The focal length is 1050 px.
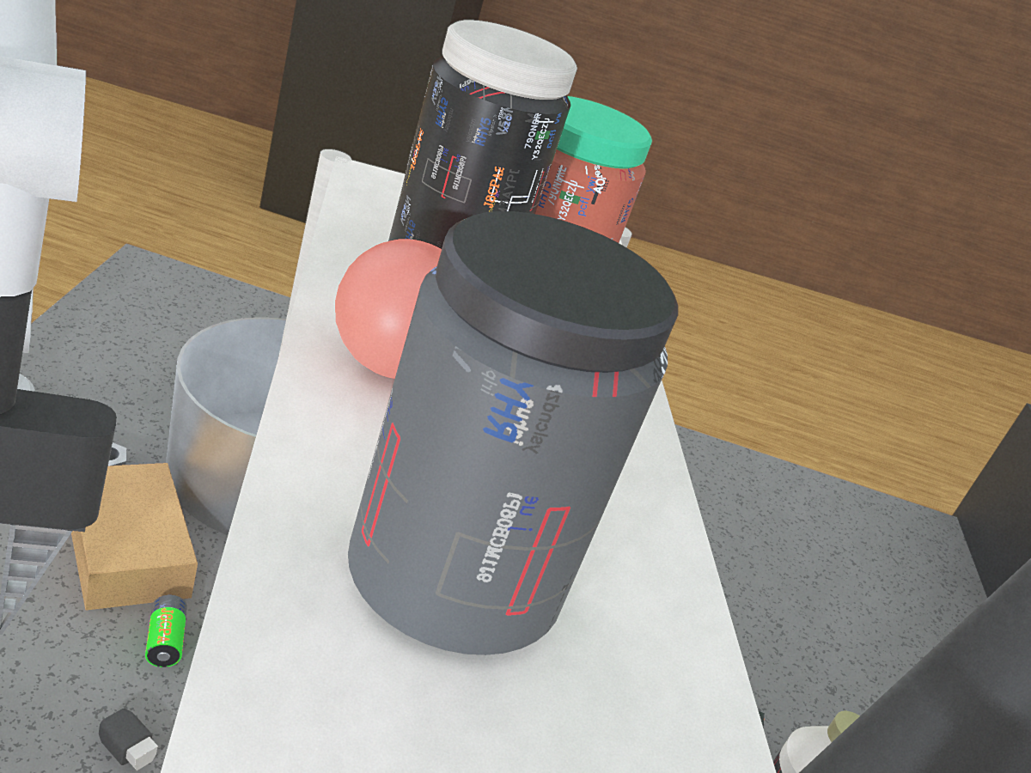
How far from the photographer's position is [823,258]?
11.521ft

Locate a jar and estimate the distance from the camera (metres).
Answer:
(484,129), 0.493 metres

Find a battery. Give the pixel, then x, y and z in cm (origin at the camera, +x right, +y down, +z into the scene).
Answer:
(166,631), at (-26.1, 18.3, 78.6)

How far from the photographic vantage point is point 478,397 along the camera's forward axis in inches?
12.11

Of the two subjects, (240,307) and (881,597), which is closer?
(881,597)

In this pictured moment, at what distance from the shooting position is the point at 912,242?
3469 mm

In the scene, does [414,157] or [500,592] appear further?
[414,157]

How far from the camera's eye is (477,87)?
19.24 inches

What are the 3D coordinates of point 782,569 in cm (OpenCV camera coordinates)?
(28.4, 19.5, 112.0)

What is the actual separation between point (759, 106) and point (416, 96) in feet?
3.844

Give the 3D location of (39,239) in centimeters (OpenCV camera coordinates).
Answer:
(-21.2, -6.6, 47.0)

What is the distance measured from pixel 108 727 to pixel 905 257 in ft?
10.707

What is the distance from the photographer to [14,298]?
47.0 cm

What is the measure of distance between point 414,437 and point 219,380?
0.742 metres

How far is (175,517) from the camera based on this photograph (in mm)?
867

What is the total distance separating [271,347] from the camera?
103.6cm

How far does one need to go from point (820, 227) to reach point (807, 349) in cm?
52.3

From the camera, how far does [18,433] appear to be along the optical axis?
1.625 feet

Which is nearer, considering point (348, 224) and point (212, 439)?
point (348, 224)
